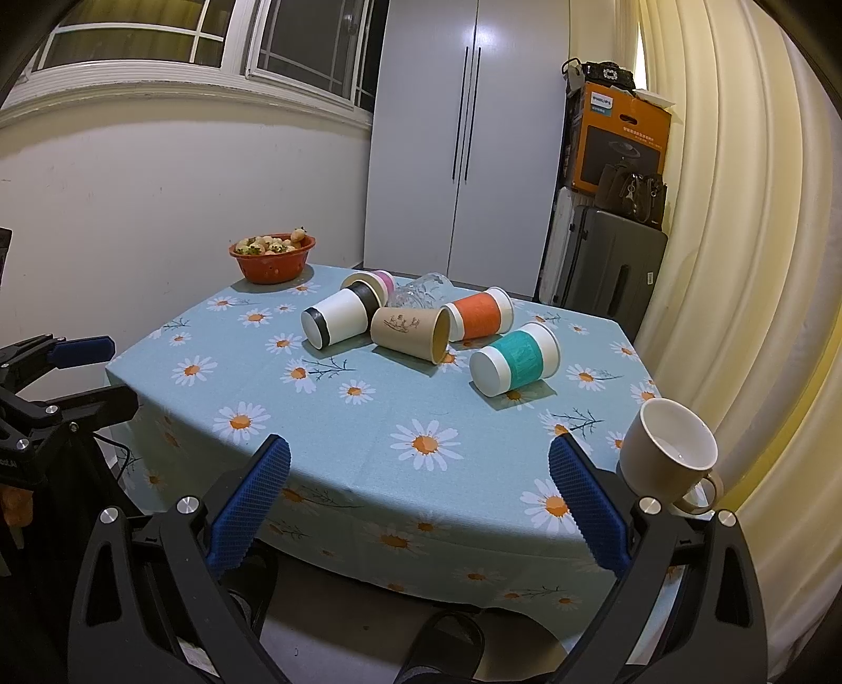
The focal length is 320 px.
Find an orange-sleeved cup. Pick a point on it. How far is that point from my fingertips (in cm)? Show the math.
Where the fingertips would meet: pixel (419, 439), depth ≈ 12.9 cm
Orange-sleeved cup: pixel (483, 314), depth ≈ 44.0 cm
Forward = object depth - fingertip depth = 44.0 - 12.9 = 31.1 cm
Right of the fingertips ≈ 9.1 cm
Down from the fingertips ≈ -8.6 cm
Straight-line distance = sqrt(forward^2 + right^2 + down^2) = sqrt(31.1^2 + 9.1^2 + (-8.6)^2) = 33.5 cm
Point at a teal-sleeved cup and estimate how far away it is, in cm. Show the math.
Pixel: (527, 354)
Edges: (505, 335), (525, 385)
Size in the image = sqrt((525 - 505)^2 + (385 - 335)^2) = 54 px
Actual size ≈ 6.1 cm
Depth = focal length * actual size / size in the image = 320 * 6.1 / 54 = 36.1 cm
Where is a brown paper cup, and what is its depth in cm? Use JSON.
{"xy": [419, 333], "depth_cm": 37.8}
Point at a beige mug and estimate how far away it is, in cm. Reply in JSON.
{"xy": [671, 461], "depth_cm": 19.3}
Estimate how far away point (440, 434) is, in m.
0.306
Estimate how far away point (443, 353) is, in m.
0.420
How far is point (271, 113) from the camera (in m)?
0.785
